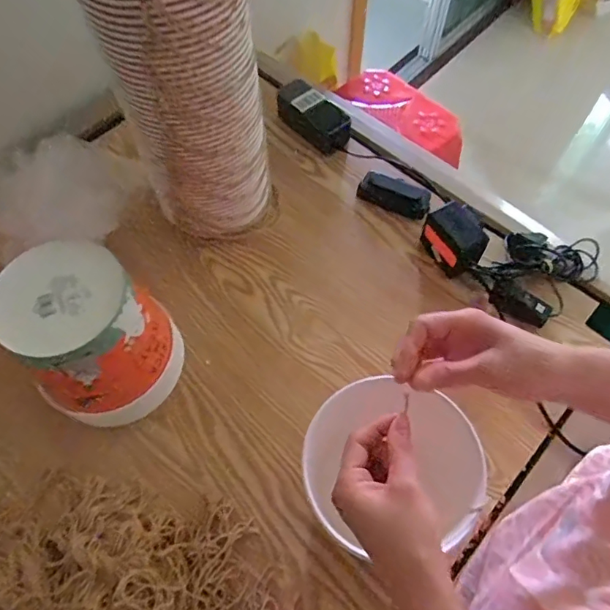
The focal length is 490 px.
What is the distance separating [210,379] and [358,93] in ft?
2.841

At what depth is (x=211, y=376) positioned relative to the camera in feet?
2.024

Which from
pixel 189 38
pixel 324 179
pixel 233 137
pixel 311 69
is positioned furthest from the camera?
pixel 311 69

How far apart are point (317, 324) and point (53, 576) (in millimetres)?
394

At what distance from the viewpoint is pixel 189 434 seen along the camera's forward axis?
583 millimetres

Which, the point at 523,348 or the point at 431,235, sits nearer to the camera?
the point at 523,348

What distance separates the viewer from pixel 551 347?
1.186ft

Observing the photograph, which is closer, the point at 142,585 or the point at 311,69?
the point at 142,585

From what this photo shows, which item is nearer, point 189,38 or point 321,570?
point 189,38

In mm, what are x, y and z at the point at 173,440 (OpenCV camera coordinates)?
(-155, 161, 580)

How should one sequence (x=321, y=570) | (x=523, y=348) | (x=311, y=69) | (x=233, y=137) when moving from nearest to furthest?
(x=523, y=348), (x=321, y=570), (x=233, y=137), (x=311, y=69)

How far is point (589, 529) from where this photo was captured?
1.212 feet

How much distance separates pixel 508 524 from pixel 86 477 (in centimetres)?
45.2

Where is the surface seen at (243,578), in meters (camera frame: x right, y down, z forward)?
(-0.063, 0.280, 0.503)

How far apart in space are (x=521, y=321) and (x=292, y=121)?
1.550 ft

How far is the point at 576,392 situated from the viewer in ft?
1.160

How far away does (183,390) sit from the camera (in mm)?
612

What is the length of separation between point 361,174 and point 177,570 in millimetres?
583

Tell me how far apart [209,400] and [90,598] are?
0.230 m

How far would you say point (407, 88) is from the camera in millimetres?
1102

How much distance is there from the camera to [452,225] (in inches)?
25.20

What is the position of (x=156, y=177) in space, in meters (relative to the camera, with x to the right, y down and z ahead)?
(-0.213, -0.184, 0.705)

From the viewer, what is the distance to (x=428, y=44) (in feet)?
7.305
